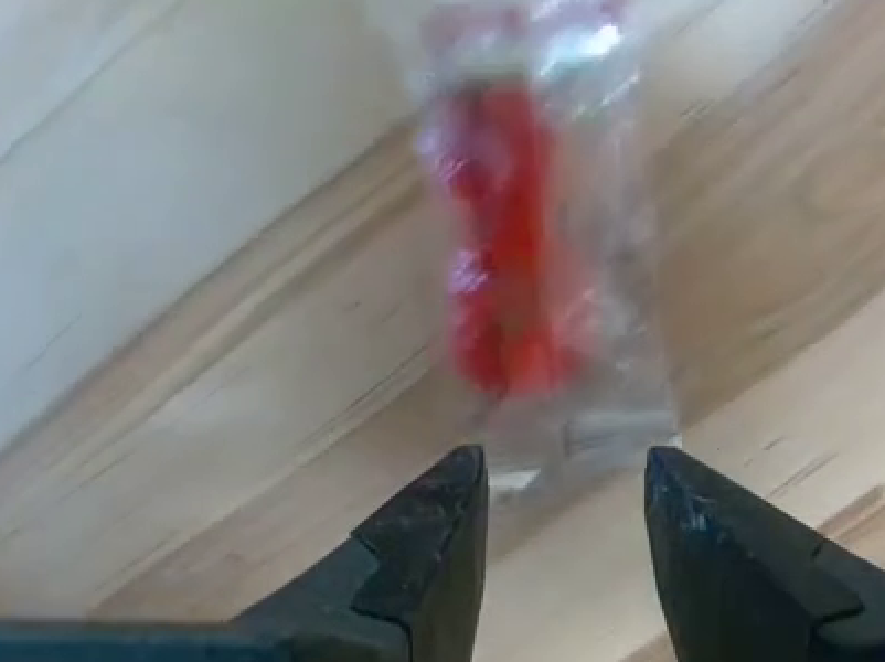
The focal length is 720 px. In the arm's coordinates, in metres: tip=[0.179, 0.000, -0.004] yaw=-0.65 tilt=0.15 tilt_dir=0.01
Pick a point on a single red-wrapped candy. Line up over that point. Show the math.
Single red-wrapped candy: at (524, 243)
Going straight down, the gripper lands at: (562, 456)
Gap right in the picture ≈ -0.007 m
Gap up in the picture ≈ 0.036 m
Picture right, in the arm's axes = (cos(yaw), sin(yaw)) = (cos(-0.65), sin(-0.65)) = (0.796, -0.605)
Picture up, in the arm's axes = (-sin(yaw), cos(yaw)) = (0.605, 0.796)
Move = gap right · picture right + gap up · picture up = -0.007 · (0.796, -0.605) + 0.036 · (0.605, 0.796) = (0.016, 0.033) m
Target = tip + move = (0.179, 0.000) + (0.016, 0.033) = (0.195, 0.033) m
Distance to move = √(0.016² + 0.033²) = 0.037 m
Lined up already (within 0.02 m)? 0.037 ≥ 0.02, so no
